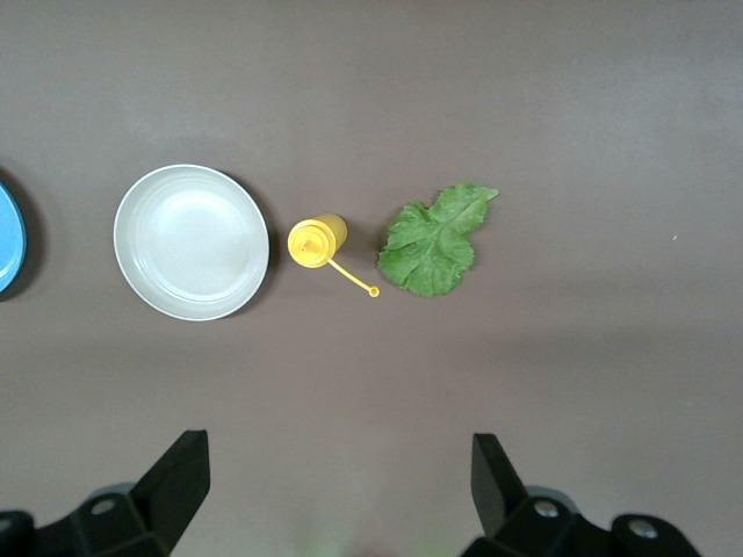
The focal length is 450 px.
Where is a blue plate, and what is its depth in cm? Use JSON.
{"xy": [12, 221], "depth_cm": 57.6}
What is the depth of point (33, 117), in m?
0.562
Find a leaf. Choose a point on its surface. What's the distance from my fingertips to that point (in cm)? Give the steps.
Where the fingertips would meet: pixel (345, 443), depth ≈ 16.4 cm
Leaf: pixel (426, 254), depth ≈ 57.8 cm
Forward = object depth − fingertip depth = 57.8 − 16.4 = 41.4 cm
Right of the fingertips ≈ 7.8 cm
Down from the fingertips ≈ -9.3 cm
Total distance = √(forward² + right² + down²) = √(41.4² + 7.8² + (-9.3)²) = 43.1 cm
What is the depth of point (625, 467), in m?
0.637
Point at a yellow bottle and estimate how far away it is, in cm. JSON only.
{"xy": [316, 238], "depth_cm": 43.5}
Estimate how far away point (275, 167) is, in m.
0.566
